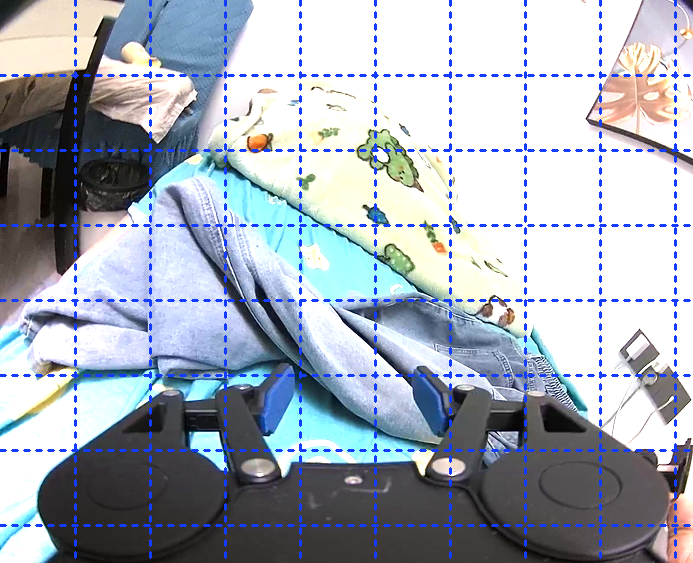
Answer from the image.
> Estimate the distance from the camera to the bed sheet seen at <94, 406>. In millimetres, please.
168 mm.
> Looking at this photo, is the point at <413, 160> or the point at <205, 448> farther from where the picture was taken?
The point at <413, 160>.
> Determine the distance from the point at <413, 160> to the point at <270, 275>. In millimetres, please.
671 mm.
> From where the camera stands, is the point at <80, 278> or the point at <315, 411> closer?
The point at <80, 278>.
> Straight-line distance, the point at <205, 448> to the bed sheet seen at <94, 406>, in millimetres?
93 mm.
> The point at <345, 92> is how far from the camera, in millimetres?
907 mm.
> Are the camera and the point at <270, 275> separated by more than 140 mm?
Yes.
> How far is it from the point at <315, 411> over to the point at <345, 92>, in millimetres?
996 mm.
